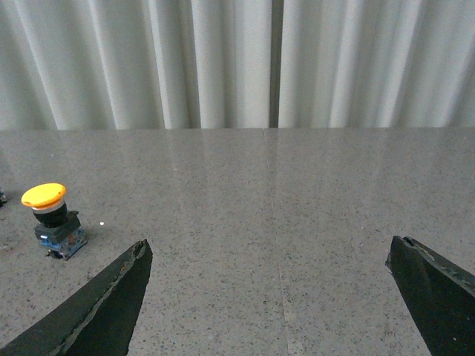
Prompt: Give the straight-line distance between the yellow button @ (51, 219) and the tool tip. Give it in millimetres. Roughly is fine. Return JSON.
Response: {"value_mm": 274}

